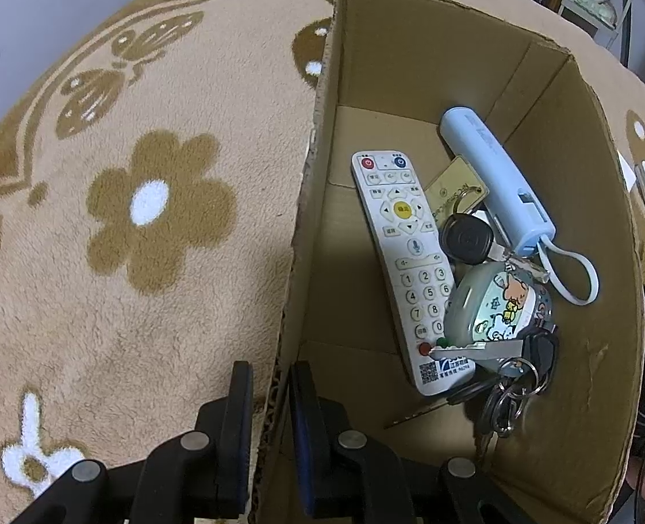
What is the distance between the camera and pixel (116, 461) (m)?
0.161 m
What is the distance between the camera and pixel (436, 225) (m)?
0.205 m
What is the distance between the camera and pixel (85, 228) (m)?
0.209 m
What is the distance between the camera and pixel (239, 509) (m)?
0.061 m
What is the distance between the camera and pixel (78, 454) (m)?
0.159 m
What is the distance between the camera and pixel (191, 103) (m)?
0.244 m
